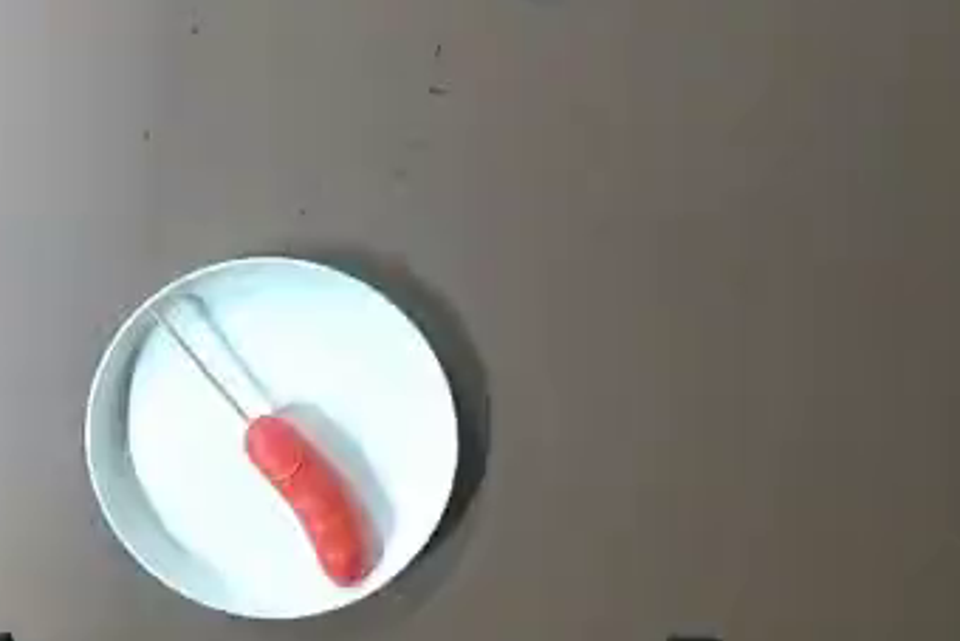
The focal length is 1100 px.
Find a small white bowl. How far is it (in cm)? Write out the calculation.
Pixel: (334, 357)
Edge pixels: (86, 437), (456, 437)
Size in pixels = 456 - 86 = 370 px
Actual size ≈ 18.4 cm
Distance = focal length × actual size / size in pixels = 1100 × 18.4 / 370 = 54.7 cm
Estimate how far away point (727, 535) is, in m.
0.559
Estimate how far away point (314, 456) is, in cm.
53.9
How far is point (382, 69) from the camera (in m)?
0.531
